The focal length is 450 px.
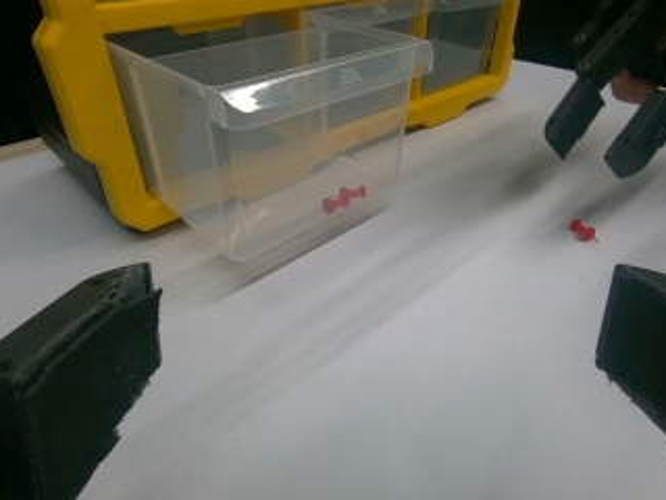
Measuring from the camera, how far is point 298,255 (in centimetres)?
25.2

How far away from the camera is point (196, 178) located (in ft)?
0.66

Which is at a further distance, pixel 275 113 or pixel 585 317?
pixel 585 317

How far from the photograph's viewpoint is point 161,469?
15.6 centimetres

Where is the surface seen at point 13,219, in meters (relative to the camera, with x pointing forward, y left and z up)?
(0.281, 0.199, 0.019)

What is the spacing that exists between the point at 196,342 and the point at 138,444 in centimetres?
4.9

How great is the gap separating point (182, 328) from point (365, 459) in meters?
0.10

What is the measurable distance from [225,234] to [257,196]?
0.02 metres

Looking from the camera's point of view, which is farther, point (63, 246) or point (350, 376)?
point (63, 246)

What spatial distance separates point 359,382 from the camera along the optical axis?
18.5 centimetres

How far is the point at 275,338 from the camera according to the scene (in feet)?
0.67

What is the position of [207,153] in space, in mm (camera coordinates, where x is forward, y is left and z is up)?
(183, 51, 39)

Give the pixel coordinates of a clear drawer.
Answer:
(279, 136)

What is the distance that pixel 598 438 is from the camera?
165 millimetres

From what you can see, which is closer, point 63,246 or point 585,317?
point 585,317

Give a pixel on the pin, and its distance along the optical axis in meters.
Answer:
(581, 232), 0.262 meters

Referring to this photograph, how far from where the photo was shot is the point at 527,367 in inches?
7.52

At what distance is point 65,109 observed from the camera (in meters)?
0.20

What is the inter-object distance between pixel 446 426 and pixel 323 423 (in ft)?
0.15
